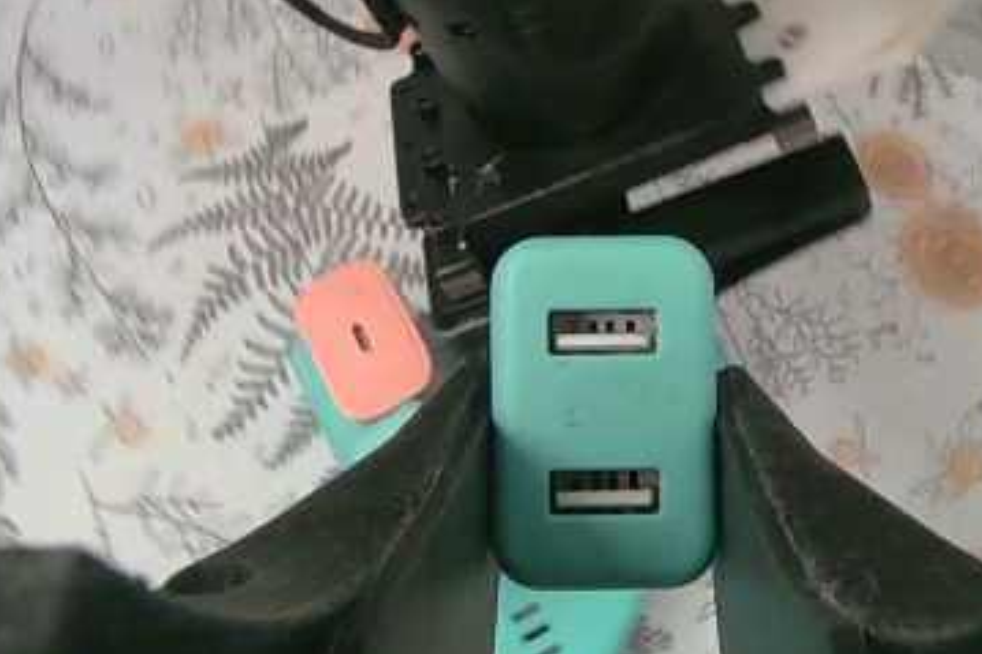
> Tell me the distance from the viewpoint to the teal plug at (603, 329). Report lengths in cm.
12.1 centimeters
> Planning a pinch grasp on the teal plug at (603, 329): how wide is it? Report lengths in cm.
2.5 centimeters
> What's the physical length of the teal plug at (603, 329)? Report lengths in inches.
1.5 inches
